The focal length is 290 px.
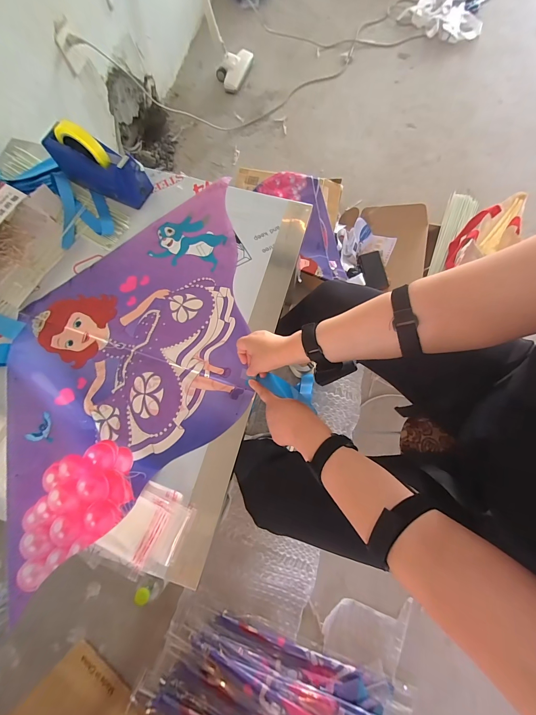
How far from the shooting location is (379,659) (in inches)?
30.95

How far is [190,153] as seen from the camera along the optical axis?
1.247 m

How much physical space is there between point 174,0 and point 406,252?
1.323 metres

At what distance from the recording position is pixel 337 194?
105.5 centimetres

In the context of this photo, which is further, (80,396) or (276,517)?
(80,396)

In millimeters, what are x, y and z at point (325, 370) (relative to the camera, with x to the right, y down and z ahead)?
(92, 20, 457)

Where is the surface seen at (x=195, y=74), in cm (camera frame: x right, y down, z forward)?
(-32.6, -126.9, 129.7)

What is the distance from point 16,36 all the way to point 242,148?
0.740 m

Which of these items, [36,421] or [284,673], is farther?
[284,673]

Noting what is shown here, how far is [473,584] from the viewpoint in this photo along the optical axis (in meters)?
0.232

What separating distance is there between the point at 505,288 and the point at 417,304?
85 millimetres

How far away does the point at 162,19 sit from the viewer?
1.177m

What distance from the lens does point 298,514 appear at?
19.00 inches

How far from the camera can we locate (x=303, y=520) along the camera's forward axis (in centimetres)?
47.7

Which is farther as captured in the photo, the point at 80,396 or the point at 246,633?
the point at 246,633

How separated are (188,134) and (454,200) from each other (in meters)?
1.119

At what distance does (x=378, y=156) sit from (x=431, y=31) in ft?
2.330

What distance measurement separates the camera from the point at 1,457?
517mm

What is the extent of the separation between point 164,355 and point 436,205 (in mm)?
1256

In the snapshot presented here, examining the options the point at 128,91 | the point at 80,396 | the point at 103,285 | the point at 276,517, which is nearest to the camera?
the point at 276,517

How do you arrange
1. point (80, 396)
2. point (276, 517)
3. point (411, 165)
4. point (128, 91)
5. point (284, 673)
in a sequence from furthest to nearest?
point (411, 165)
point (128, 91)
point (284, 673)
point (80, 396)
point (276, 517)

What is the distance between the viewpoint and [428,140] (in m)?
1.212

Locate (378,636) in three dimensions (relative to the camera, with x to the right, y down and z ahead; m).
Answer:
(0.307, 0.772, 0.798)
